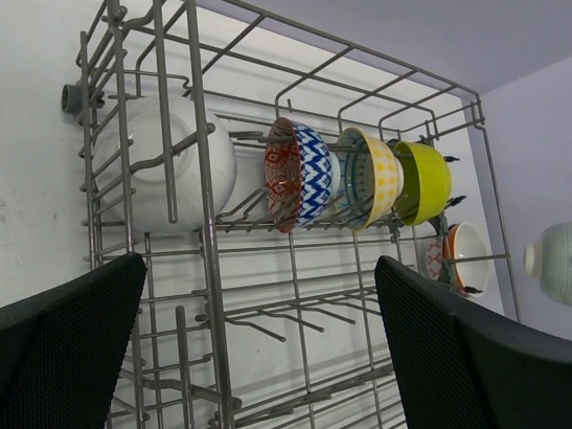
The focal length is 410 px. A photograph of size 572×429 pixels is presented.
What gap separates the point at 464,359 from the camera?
80mm

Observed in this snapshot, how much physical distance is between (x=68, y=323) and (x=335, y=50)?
61.7cm

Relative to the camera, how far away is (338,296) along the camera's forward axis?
1.747 feet

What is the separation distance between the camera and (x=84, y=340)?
0.334 feet

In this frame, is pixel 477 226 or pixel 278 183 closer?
pixel 278 183

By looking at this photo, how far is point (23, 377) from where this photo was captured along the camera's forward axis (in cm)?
7.8

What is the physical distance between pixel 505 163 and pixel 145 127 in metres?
0.808

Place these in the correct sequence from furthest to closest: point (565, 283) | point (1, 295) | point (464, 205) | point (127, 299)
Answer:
point (464, 205) > point (565, 283) > point (1, 295) > point (127, 299)

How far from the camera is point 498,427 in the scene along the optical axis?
0.227 feet

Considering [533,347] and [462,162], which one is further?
[462,162]

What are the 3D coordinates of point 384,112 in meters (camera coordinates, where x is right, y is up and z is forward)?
(0.164, 0.170, 0.688)

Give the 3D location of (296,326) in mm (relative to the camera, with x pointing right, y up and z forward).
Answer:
(12, -132, 480)

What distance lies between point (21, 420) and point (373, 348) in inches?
20.54

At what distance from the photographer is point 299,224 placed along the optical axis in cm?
39.9

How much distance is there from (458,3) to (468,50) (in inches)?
6.21

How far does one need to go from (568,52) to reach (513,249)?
1.263ft

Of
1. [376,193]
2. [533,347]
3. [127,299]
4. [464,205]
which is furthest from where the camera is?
[464,205]

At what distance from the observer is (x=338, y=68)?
0.634m

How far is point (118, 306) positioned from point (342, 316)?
0.437m

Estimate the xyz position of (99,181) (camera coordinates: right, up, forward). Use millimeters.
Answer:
(-146, 26, 316)

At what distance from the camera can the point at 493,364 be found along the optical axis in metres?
0.070

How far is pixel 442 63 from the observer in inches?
28.77
